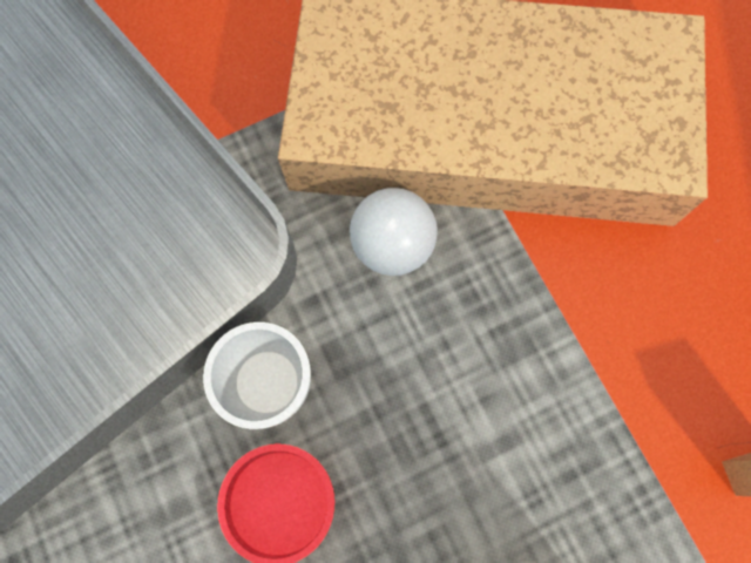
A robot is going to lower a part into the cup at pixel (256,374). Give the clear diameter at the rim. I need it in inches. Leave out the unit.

1.6

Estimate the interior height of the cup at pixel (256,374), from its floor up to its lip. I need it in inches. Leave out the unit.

1.1

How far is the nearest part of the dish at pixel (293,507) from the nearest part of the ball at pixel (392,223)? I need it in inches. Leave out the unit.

3.6

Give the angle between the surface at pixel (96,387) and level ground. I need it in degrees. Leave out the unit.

0

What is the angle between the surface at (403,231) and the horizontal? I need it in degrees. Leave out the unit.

22

